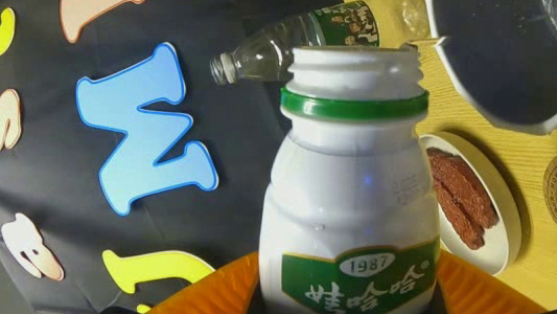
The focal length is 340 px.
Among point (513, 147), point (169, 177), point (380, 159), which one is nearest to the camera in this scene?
point (380, 159)

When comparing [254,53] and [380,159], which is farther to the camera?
[254,53]

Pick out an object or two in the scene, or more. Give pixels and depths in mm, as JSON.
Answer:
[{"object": "snack dish", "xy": [505, 234], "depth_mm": 270}, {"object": "bottle", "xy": [352, 211], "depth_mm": 86}]

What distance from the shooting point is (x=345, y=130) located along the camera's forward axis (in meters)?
0.08

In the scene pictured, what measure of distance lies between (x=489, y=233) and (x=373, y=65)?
34.5 centimetres

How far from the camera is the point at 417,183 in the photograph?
0.09 meters

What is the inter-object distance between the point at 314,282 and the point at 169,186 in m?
0.63

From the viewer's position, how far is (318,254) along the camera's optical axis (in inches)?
3.56

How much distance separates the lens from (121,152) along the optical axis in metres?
0.69

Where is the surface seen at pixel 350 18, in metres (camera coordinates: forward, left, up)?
(0.287, -0.063, 0.146)

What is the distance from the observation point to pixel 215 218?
67.2 cm

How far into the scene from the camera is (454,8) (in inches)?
4.69

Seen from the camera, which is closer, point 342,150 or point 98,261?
point 342,150

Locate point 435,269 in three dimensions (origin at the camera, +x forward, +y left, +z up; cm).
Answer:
(10.2, -5.0, -4.6)

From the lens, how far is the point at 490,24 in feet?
0.39

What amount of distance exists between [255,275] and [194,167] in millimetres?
564

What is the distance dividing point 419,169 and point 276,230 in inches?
1.82

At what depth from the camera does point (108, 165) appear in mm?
698
